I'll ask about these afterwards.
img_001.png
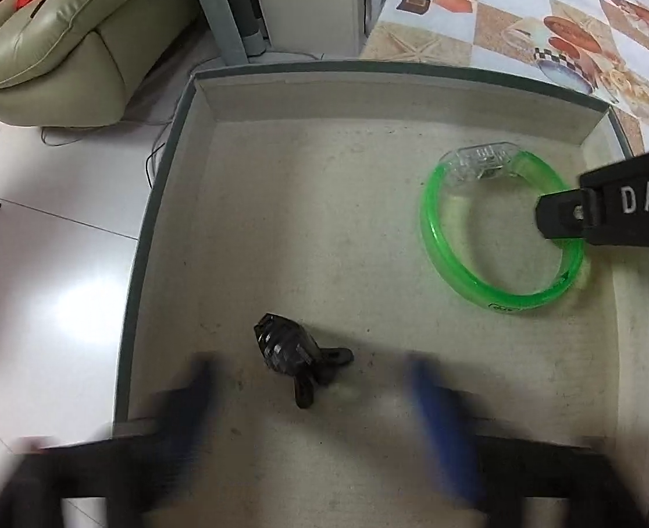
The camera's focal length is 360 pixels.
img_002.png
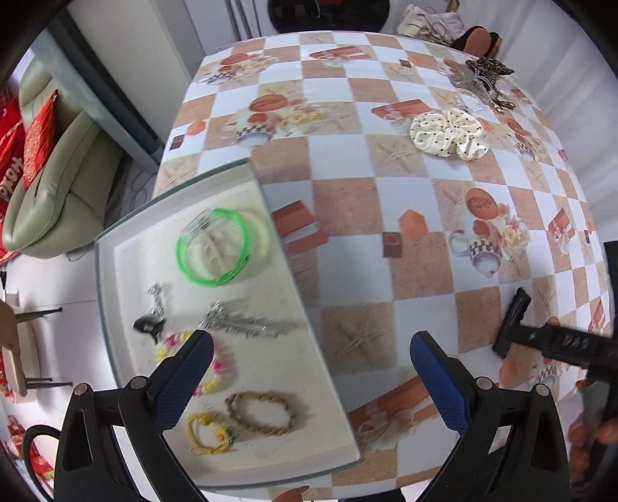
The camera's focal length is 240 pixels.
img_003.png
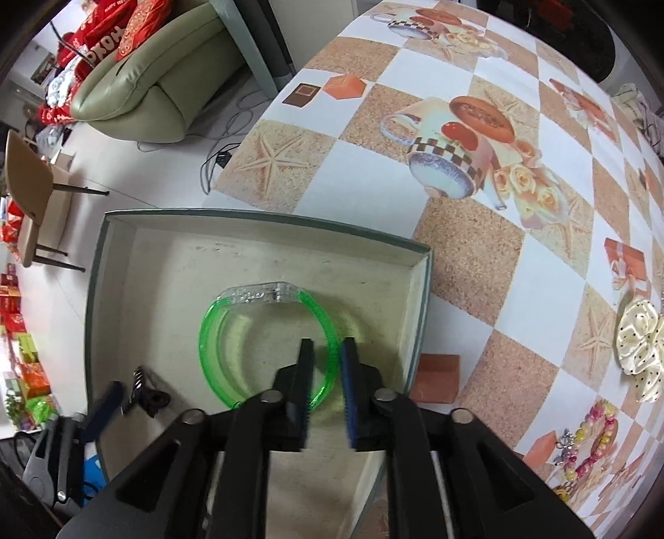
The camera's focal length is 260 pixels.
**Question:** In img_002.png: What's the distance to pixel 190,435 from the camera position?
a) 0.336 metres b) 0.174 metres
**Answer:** b

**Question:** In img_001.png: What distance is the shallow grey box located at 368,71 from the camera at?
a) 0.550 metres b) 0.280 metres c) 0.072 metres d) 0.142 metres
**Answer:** d

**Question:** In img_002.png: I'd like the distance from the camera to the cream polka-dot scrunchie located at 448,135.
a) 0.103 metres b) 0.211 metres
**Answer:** b

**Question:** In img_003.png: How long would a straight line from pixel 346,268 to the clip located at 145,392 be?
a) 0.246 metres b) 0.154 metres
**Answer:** b

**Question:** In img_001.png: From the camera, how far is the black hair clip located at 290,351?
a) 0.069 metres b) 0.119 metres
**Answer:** b

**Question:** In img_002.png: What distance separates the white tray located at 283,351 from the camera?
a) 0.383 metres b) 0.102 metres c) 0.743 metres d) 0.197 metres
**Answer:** d

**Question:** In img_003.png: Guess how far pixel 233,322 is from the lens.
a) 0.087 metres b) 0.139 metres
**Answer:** b

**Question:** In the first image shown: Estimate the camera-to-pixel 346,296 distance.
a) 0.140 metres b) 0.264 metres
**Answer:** a

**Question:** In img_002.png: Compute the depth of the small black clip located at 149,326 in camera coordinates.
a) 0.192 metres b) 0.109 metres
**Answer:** a

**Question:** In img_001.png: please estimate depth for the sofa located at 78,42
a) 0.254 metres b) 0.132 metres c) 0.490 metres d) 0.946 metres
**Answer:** c

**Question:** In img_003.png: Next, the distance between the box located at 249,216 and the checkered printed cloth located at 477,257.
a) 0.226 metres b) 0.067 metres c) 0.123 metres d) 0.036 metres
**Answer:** c

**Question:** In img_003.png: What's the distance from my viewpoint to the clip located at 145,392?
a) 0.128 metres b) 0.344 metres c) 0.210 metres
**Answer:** a

